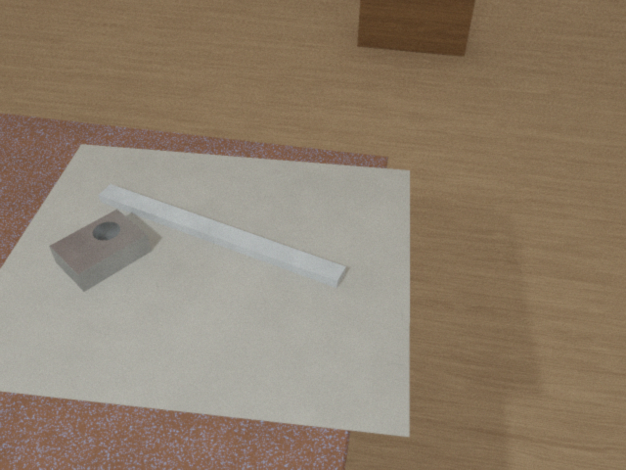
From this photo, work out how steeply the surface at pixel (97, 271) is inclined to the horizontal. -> 90 deg
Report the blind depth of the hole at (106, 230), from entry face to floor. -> 1.9 cm
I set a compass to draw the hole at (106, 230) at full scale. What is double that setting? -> 2.7 cm
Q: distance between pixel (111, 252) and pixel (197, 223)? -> 9.3 cm
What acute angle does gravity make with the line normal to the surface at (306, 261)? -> 0 deg
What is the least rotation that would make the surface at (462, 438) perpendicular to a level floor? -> 90 deg
